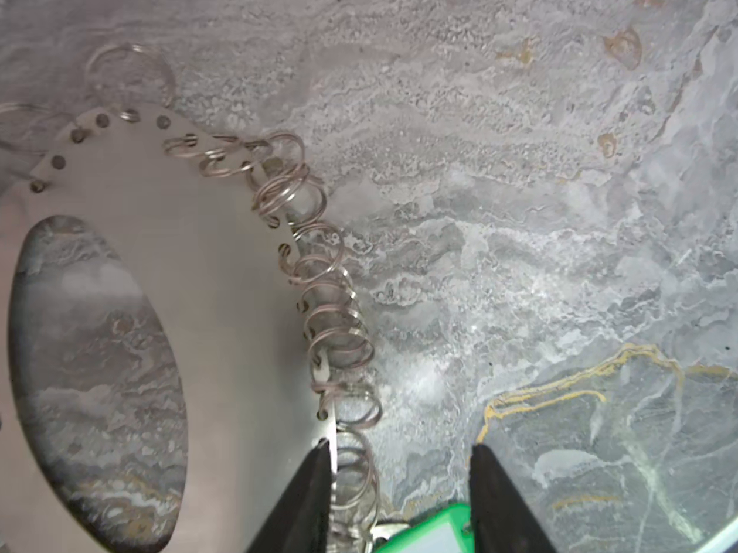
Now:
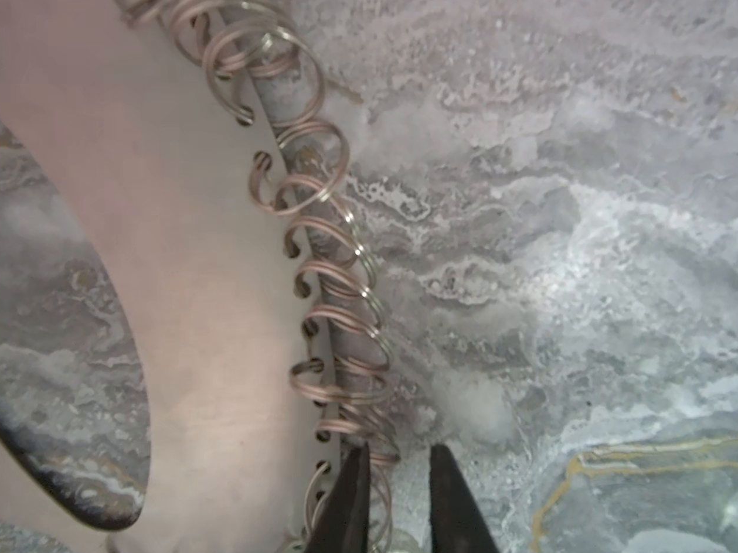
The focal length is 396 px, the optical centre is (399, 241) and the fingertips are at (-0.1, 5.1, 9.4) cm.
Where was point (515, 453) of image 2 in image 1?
[448, 409]
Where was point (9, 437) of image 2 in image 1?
[49, 475]
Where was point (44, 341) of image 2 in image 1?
[85, 380]
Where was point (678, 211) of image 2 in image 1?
[519, 230]
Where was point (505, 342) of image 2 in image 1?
[431, 329]
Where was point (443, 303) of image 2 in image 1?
[387, 307]
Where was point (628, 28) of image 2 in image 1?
[473, 131]
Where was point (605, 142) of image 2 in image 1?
[471, 194]
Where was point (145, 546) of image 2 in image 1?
out of view
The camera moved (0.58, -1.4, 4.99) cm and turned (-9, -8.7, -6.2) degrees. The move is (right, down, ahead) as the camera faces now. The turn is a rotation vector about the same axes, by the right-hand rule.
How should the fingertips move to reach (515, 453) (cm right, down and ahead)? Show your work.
In image 1: (448, 409)
Lens distortion: small
Without the rotation = (448, 409) rotated by (9, 8.7, 6.2) degrees = (491, 350)
Parallax in y = 350 - 453 = -103 px
Pixels from centre = 350 - 241 = 109 px
Depth = (focal length · move down - pixels from centre · move ahead) / parallax = (396 · (-1.4) - 109 · 4.99) / (-103) = (-554.4 - 543.91) / (-103) = -1098.31 / (-103) = 10.7 cm
Right of the camera ≈ 3.1 cm
Down from the camera ≈ 5.4 cm
Offset = (right, down, depth) - fingertips = (3.1, 5.4, 10.7) - (-0.1, 5.1, 9.4) = (3.2, 0.3, 1.3) cm
Between the fingers? maybe
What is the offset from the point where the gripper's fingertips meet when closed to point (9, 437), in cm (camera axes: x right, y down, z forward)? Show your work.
In image 1: (49, 475)
Lens distortion: small
Without the rotation = (49, 475) rotated by (9, 8.7, 6.2) degrees = (146, 349)
Parallax in x = 146 - 9 = 137 px
Pixels from centre = 146 - 399 = -253 px
Depth = (focal length · move right - pixels from centre · move ahead) / parallax = (396 · 0.58 - (-253) · 4.99) / 137 = (229.68 - (-1262.47)) / 137 = 1492.15 / 137 = 10.9 cm
Right of the camera ≈ -10.8 cm
Down from the camera ≈ 5.1 cm
Offset = (right, down, depth) - fingertips = (-10.8, 5.1, 10.9) - (-0.1, 5.1, 9.4) = (-10.7, 0.0, 1.5) cm
Between the fingers? no
